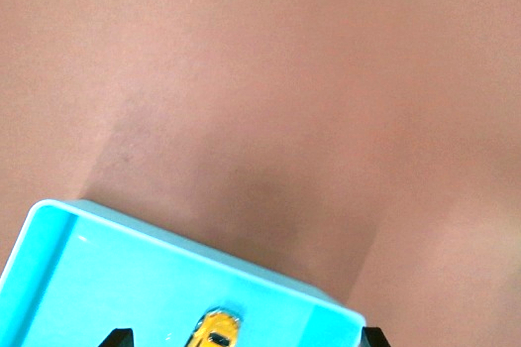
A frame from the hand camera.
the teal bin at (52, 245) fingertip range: 298 mm
